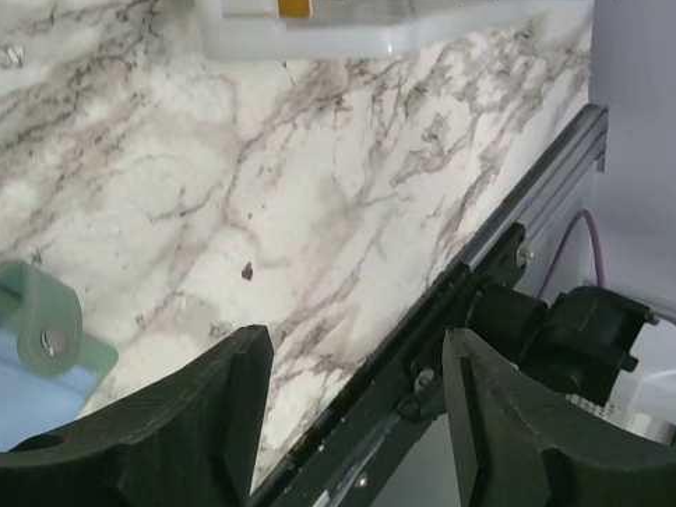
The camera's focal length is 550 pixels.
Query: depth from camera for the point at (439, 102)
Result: 14.8 in
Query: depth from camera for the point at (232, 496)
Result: 4.6 in
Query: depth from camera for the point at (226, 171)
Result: 10.3 in
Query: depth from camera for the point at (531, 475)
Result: 2.7 in
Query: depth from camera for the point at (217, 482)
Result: 4.2 in
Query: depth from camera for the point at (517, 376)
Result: 4.0 in
